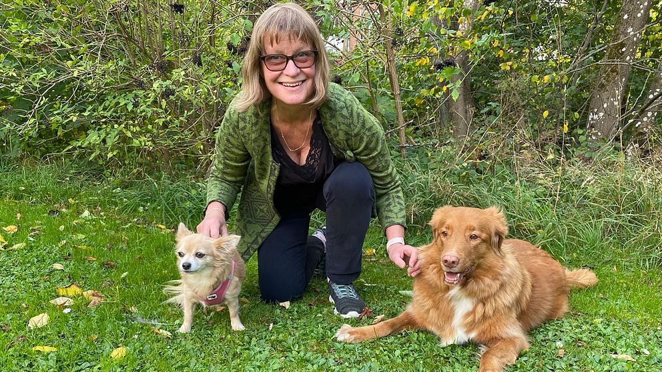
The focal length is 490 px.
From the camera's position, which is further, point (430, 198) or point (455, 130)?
point (455, 130)

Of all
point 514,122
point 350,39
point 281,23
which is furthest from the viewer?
point 514,122

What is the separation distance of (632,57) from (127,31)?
229 inches

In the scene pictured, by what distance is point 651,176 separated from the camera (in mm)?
4523

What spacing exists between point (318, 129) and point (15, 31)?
10.9 ft

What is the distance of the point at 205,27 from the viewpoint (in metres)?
4.89

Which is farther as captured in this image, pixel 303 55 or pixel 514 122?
pixel 514 122

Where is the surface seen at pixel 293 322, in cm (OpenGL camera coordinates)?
(-23, -83, -297)

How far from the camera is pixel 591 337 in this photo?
2812 mm

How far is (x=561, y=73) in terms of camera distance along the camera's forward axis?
5.06 m

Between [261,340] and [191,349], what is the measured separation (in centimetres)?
38

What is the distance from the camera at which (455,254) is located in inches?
96.7

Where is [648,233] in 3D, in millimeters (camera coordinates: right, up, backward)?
(2695, -400, -4125)

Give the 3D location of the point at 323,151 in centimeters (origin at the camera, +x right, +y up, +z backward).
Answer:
(-4, 21, -302)

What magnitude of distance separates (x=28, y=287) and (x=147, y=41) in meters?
2.91

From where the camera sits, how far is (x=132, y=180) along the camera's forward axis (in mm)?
5512

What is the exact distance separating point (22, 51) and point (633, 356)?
5913mm

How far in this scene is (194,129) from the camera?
17.5ft

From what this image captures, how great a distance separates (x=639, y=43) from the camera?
6.00 meters

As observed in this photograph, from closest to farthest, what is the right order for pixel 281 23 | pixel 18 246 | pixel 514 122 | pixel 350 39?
pixel 281 23 → pixel 18 246 → pixel 350 39 → pixel 514 122

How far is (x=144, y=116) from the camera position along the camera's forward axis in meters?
5.25

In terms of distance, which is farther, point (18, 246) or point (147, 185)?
point (147, 185)

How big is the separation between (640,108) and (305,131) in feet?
16.2
